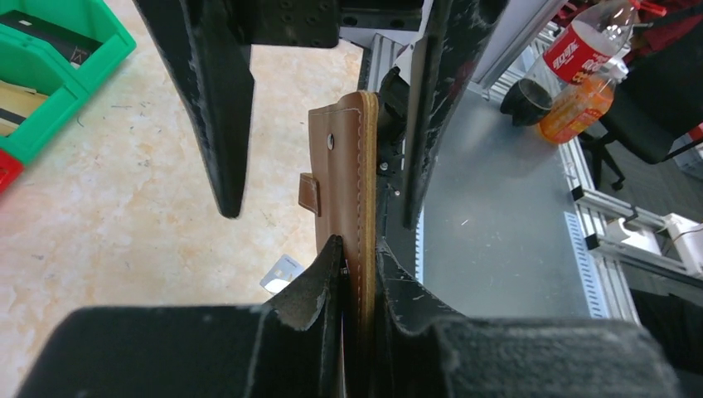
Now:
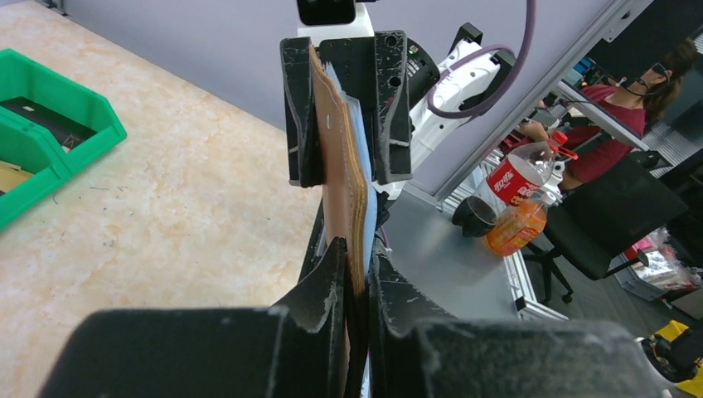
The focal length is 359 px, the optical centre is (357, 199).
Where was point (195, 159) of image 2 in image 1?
hidden
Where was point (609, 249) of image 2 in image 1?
[672, 130]
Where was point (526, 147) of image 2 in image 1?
[594, 9]
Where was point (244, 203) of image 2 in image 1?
[274, 109]
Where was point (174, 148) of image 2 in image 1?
hidden
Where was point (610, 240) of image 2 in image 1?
[675, 119]
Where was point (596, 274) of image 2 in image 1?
[654, 157]
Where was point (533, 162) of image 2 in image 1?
[604, 27]
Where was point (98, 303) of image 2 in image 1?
[145, 223]
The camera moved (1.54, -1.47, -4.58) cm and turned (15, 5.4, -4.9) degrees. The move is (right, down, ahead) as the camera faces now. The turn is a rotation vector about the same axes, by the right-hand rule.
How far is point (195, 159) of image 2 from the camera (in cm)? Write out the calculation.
Match in image 1: hidden, so can't triangulate
Depth ≈ 66.1 cm
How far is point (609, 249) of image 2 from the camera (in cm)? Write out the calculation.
Match in image 1: (672, 130)
Lens distortion: small
Without the rotation = (672, 130) rotated by (-15, -5.4, 4.9) degrees = (615, 250)
Parallax in x = 615 - 609 = 6 px, too small to triangulate
Depth ≈ 239.9 cm
